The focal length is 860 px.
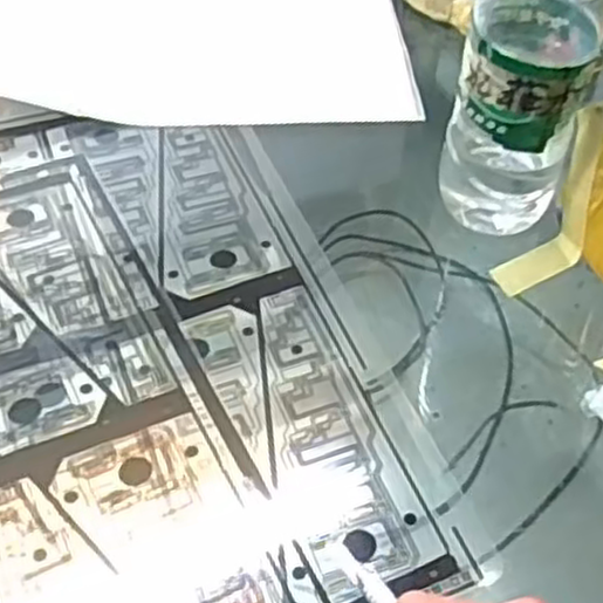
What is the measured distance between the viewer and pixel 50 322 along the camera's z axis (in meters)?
0.42

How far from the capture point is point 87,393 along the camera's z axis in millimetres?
392

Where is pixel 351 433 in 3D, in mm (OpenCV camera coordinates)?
(23, 58, 381)

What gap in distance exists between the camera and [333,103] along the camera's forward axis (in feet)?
1.78

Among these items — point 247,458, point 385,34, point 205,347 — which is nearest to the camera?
point 247,458

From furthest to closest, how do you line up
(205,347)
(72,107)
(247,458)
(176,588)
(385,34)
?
(385,34) → (72,107) → (205,347) → (247,458) → (176,588)

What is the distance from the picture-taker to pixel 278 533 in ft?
1.15

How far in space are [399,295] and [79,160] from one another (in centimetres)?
27.9

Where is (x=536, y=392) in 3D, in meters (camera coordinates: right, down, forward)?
(0.168, 0.065, 0.604)

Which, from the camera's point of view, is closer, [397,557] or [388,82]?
[397,557]

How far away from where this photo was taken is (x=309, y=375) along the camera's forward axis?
40.1 centimetres

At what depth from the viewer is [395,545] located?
348 mm

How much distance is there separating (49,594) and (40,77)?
310 mm

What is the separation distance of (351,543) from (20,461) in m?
0.14

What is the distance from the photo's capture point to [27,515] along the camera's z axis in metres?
0.35

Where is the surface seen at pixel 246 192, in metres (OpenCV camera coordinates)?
(-0.030, -0.061, 0.480)

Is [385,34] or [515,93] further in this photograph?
[385,34]

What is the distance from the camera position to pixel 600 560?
528 millimetres

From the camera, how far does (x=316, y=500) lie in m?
0.36

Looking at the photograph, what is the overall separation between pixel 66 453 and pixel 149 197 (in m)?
0.16

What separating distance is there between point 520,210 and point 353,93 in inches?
5.53

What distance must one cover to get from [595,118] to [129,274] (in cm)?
24.5

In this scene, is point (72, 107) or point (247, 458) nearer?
point (247, 458)
